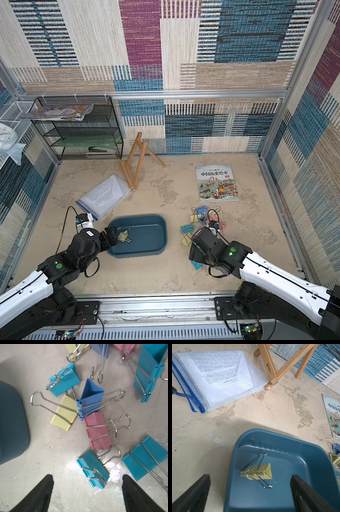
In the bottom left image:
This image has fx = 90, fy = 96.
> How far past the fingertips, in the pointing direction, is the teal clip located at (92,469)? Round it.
0.04 m
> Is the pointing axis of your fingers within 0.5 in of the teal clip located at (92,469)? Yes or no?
no
